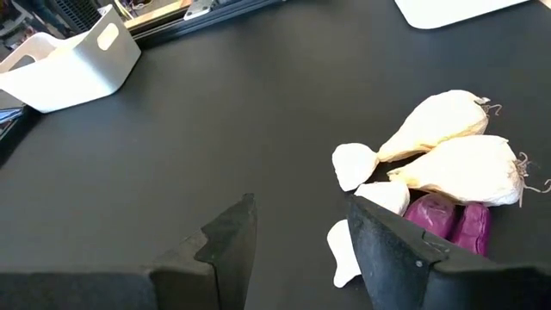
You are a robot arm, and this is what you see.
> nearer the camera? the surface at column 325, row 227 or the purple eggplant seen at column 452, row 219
The purple eggplant seen at column 452, row 219
